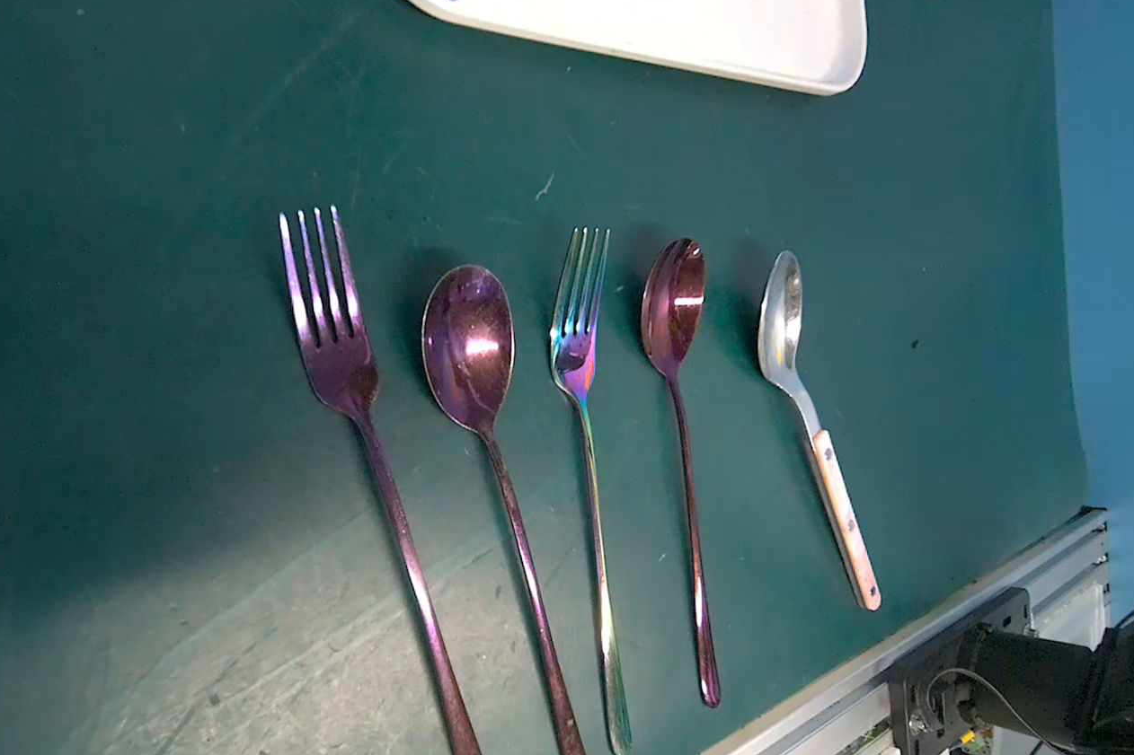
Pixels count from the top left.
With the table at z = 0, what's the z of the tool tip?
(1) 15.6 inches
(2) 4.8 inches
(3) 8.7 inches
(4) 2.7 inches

2

